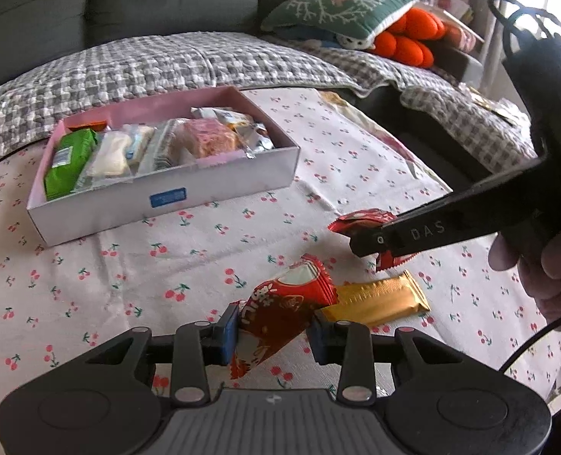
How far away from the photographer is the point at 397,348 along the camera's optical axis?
0.279ft

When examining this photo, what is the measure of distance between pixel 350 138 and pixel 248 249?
25.5 cm

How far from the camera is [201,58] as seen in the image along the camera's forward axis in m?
0.410

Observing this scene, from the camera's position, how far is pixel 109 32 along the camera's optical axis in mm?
563

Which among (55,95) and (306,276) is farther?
(55,95)

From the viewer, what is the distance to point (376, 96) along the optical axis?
592 mm

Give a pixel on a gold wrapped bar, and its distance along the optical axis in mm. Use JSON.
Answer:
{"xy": [376, 300], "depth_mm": 193}

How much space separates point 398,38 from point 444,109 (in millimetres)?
403

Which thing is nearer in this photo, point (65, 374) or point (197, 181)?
point (65, 374)

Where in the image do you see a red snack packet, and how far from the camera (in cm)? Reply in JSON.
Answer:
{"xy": [281, 316], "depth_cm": 12.6}

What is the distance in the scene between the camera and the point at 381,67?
1.962 feet

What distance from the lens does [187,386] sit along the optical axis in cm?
6.0

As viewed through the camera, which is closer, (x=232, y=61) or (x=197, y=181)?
(x=197, y=181)

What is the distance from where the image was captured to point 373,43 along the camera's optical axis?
0.715 metres

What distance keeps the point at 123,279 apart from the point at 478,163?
2.203 feet

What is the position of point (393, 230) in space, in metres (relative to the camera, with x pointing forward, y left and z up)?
(0.137, -0.058, -0.001)

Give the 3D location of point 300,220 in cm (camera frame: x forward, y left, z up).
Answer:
(25.2, -1.8, 0.6)

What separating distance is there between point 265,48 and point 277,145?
378 millimetres

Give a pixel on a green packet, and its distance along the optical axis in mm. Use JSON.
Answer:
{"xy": [69, 163], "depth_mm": 207}

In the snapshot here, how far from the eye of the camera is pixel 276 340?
12.8 cm

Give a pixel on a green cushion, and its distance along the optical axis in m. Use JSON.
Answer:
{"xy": [335, 5], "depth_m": 0.606}
